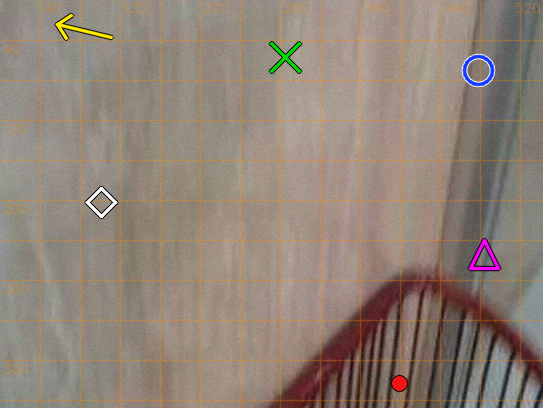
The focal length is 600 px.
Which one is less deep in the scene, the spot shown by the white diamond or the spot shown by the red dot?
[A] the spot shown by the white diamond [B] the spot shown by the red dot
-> A
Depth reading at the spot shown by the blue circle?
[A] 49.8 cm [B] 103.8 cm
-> A
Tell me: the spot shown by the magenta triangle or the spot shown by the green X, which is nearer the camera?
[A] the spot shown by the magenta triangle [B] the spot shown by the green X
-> B
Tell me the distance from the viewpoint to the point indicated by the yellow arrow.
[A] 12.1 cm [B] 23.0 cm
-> B
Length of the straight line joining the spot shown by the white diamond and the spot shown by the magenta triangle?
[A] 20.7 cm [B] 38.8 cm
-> B
